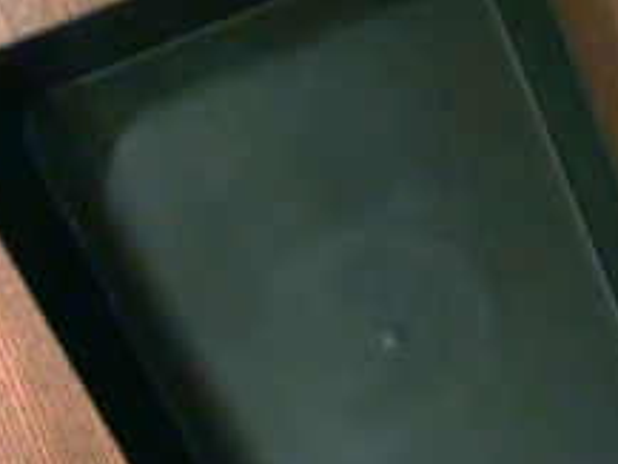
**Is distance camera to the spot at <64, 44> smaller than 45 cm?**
Yes.

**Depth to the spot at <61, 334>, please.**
The spot at <61, 334> sits about 33.7 cm away.

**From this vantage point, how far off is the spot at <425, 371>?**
35.0 cm, roughly.

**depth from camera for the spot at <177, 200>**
35.1 cm or so.

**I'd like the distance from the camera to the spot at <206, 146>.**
34.8 cm or so.

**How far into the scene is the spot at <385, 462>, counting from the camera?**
Approximately 35.4 cm.

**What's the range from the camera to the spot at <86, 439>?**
35.9 cm, roughly.

